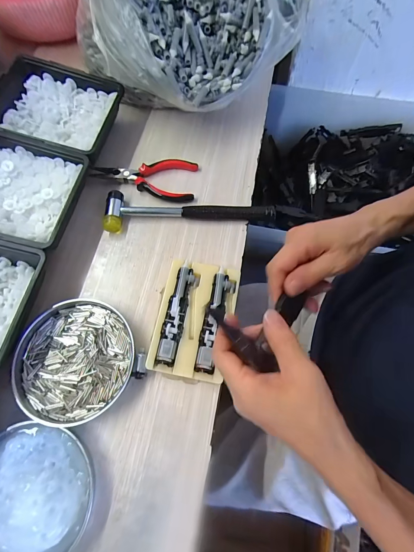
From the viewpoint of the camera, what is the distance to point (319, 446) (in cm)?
20.8

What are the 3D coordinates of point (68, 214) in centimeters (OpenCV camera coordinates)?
(-18.3, -8.1, 37.5)

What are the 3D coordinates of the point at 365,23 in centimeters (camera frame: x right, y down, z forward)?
(26.9, -42.9, 48.1)

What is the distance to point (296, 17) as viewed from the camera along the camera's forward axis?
43.9cm

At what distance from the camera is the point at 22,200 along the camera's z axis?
1.227 ft

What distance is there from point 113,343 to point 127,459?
0.410ft

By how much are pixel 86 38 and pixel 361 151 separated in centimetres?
58.9

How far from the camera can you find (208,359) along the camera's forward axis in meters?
0.313

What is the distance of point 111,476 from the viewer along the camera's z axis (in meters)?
0.299

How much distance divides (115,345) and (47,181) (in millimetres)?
238

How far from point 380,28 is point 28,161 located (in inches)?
24.07

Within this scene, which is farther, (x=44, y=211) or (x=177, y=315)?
(x=44, y=211)

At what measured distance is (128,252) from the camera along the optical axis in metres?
0.393

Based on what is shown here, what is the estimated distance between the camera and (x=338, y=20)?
0.480 m

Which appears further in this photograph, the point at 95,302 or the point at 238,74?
the point at 238,74

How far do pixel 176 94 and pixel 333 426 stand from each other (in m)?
0.425

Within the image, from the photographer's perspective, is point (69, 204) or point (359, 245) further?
point (69, 204)

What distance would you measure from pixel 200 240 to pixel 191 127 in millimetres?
200

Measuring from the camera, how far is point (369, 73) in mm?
550

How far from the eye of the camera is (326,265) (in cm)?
26.8

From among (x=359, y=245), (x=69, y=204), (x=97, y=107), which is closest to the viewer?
(x=359, y=245)

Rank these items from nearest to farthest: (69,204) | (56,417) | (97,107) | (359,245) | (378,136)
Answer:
1. (359,245)
2. (56,417)
3. (69,204)
4. (97,107)
5. (378,136)

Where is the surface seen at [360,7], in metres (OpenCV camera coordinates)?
(0.250, -0.436, 0.462)
